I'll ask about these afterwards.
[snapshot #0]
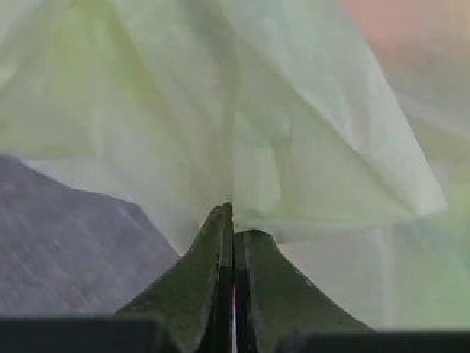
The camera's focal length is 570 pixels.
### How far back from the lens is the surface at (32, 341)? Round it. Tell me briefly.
Its depth is about 3 centimetres.

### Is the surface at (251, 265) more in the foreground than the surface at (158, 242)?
Yes.

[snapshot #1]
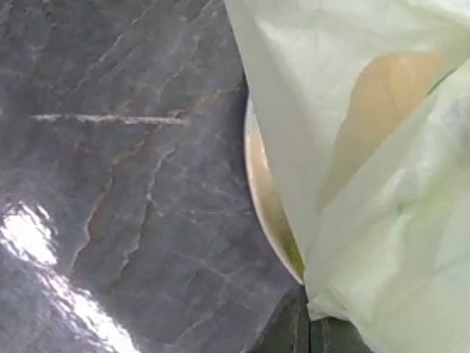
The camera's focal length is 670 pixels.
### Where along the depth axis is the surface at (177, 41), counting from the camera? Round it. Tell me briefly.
It's 31 centimetres away.

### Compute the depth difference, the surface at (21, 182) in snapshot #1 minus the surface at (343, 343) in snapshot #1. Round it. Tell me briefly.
Around 20 centimetres deeper.

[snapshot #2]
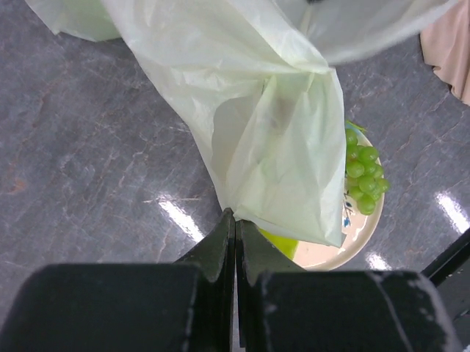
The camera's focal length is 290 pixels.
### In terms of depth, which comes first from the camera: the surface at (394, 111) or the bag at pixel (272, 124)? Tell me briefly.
The bag at pixel (272, 124), by the look of it.

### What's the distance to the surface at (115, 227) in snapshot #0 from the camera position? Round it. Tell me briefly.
Estimated at 36 centimetres.

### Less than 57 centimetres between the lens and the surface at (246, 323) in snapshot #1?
Yes.

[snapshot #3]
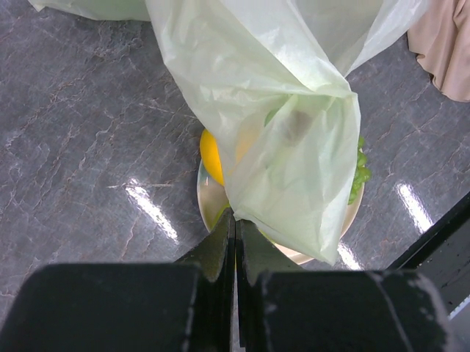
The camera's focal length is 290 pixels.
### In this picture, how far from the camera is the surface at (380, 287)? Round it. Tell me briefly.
3 centimetres, roughly.

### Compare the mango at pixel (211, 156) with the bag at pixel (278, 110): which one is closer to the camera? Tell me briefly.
The bag is nearer the lens.

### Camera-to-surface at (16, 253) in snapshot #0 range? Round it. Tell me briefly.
That's 38 centimetres.

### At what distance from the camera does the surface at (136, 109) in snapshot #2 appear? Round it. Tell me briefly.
I'd estimate 32 centimetres.

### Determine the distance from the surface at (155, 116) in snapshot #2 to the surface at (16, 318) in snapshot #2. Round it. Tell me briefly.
About 32 centimetres apart.

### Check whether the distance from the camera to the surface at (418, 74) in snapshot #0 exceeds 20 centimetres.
Yes.

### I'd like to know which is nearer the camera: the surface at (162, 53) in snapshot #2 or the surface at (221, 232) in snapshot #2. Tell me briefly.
The surface at (221, 232) in snapshot #2 is closer.

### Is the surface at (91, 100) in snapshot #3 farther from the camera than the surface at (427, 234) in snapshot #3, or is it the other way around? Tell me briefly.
The surface at (427, 234) in snapshot #3, it's more distant.

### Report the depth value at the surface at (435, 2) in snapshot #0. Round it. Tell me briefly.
Looks like 31 centimetres.

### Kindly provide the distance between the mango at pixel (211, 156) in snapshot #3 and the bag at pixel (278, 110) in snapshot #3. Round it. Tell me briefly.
Roughly 15 centimetres in a straight line.

